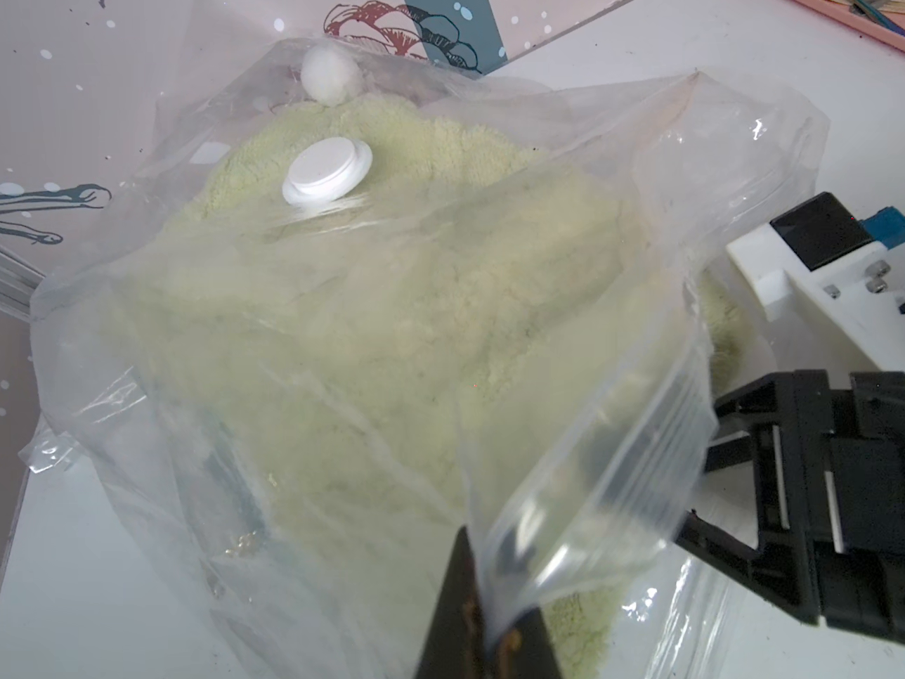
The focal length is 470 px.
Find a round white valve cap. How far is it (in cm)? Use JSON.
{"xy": [330, 168], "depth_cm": 27.8}
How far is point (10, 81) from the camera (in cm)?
44.7
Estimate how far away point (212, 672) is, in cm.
30.5
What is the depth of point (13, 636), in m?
0.360
